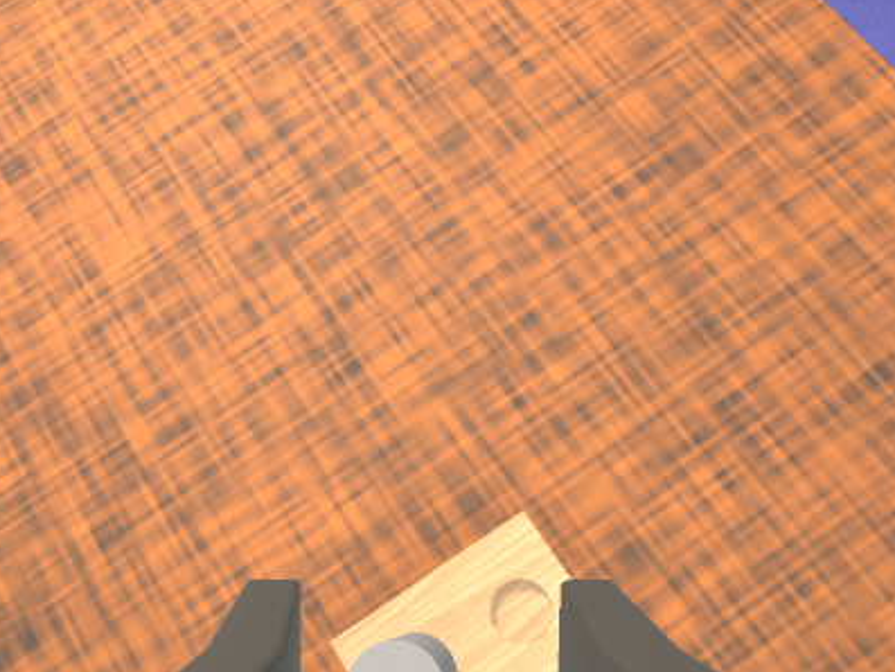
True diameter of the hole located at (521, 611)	2.0 cm
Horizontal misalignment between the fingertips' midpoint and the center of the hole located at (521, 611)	2.0 cm
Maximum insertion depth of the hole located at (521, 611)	0.4 cm
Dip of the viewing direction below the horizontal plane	73°
